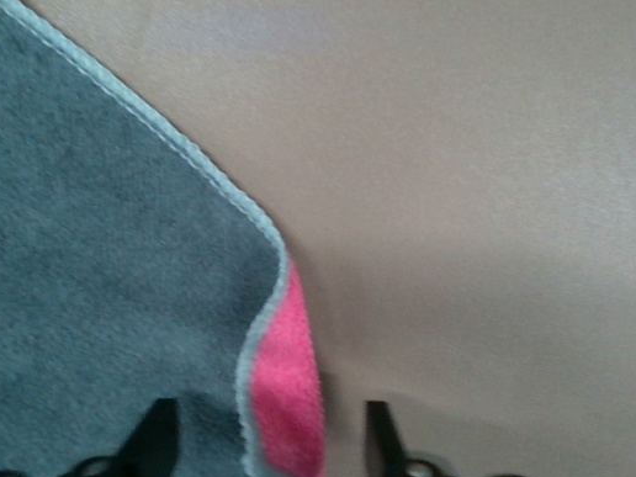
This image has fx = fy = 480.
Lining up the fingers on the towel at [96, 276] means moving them 5.6 cm left and 5.2 cm up.
